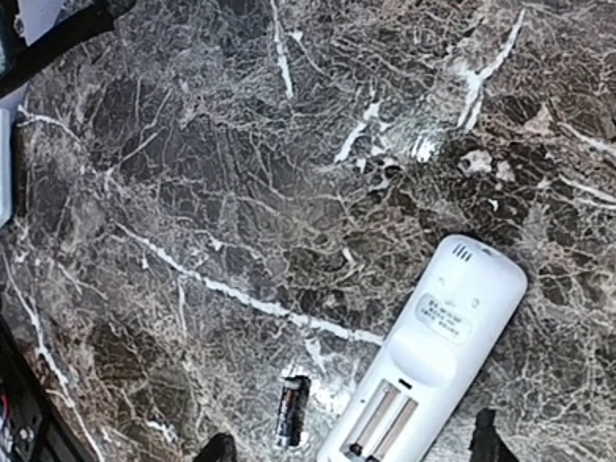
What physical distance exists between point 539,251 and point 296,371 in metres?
0.145

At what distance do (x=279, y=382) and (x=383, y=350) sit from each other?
0.078 m

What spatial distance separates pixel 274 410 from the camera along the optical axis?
298 mm

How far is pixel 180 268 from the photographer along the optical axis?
352mm

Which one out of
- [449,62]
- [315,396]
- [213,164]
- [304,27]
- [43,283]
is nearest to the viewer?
[449,62]

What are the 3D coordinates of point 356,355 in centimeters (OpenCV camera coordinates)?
(2.5, 6.4, 27.4)

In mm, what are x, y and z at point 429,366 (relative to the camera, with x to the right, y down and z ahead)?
(53, 60, 230)

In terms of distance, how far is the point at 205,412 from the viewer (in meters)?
0.327

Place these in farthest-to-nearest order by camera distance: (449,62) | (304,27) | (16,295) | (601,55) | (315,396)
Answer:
(16,295), (304,27), (315,396), (449,62), (601,55)

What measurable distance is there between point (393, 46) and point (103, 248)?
0.876 feet

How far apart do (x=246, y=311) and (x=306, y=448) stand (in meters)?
0.087

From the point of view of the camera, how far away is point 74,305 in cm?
42.0

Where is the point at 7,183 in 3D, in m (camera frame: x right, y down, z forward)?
(-0.311, -0.043, 0.497)

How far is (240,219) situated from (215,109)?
81mm

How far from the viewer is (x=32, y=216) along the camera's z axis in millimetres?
480

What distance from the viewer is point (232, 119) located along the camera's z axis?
0.341 metres

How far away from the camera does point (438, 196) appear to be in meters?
0.258

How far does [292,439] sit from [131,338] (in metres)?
0.152

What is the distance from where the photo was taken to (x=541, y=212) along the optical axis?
22.9 cm

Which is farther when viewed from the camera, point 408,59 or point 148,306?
point 148,306

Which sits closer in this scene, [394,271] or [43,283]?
[394,271]

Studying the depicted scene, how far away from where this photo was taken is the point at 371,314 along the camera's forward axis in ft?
0.892
